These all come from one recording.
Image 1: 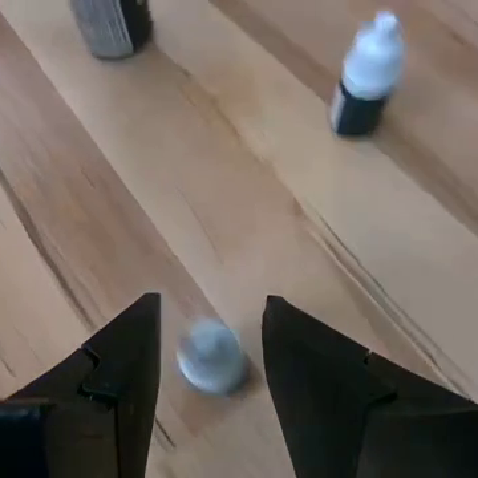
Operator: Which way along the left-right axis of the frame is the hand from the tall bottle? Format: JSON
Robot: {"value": "left"}
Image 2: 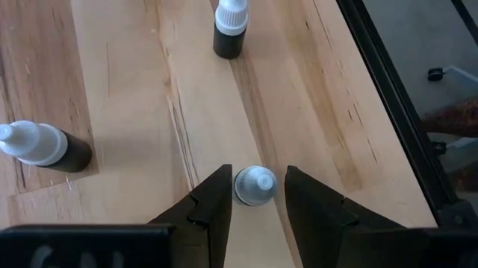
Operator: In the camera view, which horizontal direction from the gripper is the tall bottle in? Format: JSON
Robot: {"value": "left"}
